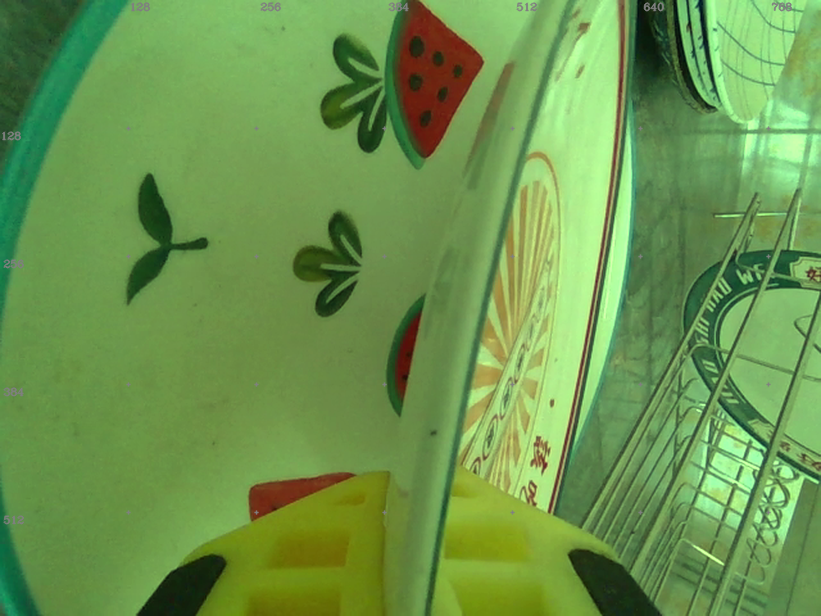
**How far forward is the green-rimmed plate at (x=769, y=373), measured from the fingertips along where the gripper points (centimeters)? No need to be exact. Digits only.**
18

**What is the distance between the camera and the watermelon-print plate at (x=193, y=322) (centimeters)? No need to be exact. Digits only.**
10

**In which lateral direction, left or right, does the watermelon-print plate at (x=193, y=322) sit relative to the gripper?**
left

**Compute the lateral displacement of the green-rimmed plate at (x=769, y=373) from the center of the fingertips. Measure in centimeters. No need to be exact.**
right 21

